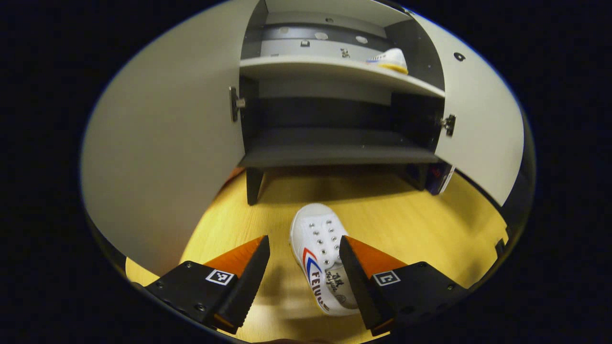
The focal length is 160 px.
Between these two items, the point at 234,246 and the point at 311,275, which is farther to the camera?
the point at 234,246

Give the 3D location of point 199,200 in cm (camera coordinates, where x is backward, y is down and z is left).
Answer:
(-11.8, 2.9, 10.1)

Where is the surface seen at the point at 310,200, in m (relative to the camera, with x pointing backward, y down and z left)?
(-0.327, 0.067, -0.010)

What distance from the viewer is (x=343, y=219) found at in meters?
0.278

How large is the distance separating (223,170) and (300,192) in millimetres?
213

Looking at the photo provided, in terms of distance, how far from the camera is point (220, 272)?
2.58 inches

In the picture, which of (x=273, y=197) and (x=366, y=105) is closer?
(x=273, y=197)

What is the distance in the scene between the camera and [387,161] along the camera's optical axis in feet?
0.827

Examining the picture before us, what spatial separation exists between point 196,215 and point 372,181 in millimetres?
394

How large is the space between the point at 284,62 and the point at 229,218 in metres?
0.338

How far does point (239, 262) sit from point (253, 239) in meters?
0.159

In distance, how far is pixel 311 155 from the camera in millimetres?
250

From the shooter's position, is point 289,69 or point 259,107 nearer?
point 289,69

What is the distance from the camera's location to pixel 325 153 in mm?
259

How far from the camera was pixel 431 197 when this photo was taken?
31.1 cm

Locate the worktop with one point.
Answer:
(430, 230)

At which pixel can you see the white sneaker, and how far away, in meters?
(321,258), 0.160 meters

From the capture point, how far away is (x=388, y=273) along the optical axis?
6.4cm

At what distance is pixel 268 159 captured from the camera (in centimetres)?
23.9
